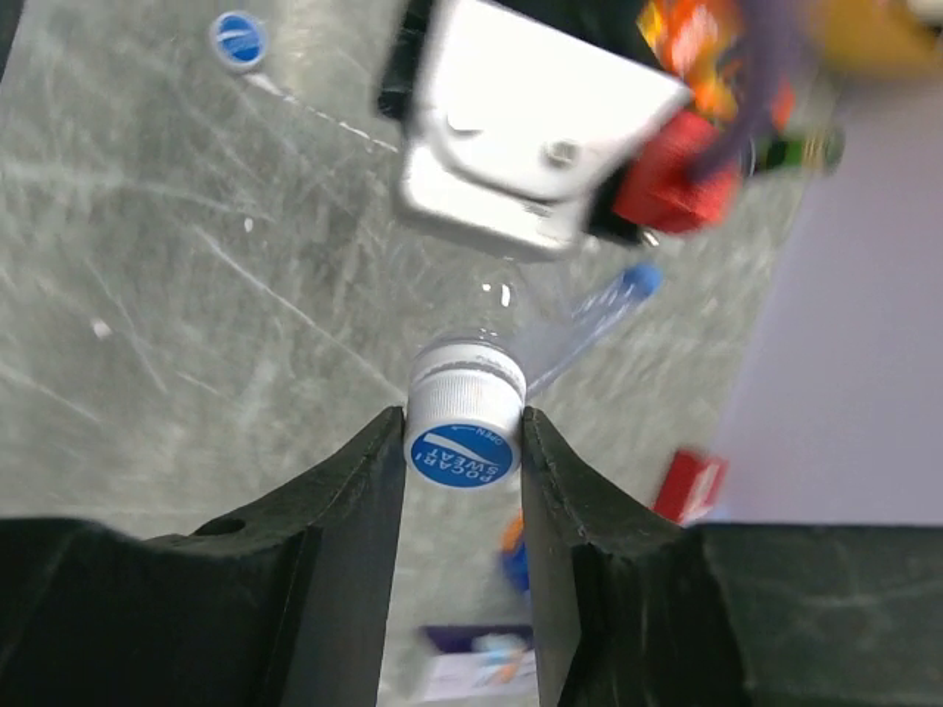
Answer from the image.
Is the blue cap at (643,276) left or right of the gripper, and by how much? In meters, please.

right: 0.151

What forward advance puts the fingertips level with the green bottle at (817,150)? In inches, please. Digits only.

10.1

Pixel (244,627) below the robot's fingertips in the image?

yes

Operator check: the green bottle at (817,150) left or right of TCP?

right

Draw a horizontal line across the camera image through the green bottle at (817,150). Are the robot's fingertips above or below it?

below

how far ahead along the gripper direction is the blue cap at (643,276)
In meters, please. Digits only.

0.315

